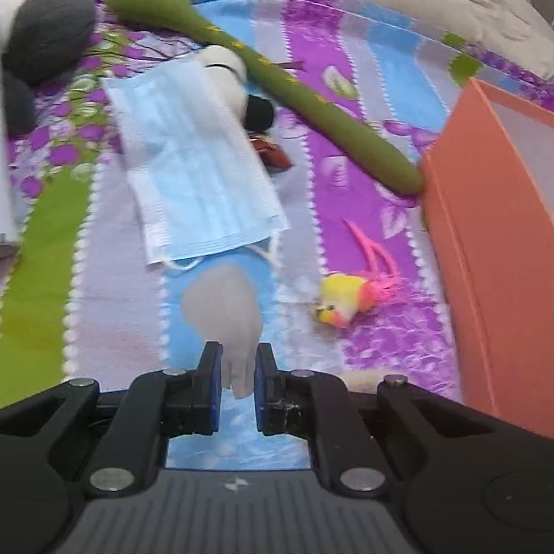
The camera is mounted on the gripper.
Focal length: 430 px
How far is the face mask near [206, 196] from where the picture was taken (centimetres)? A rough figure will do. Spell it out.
Thirty-one centimetres.

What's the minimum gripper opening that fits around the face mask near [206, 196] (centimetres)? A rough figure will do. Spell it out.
Ten centimetres.

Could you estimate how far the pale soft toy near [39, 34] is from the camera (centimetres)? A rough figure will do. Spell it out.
Thirty-one centimetres.

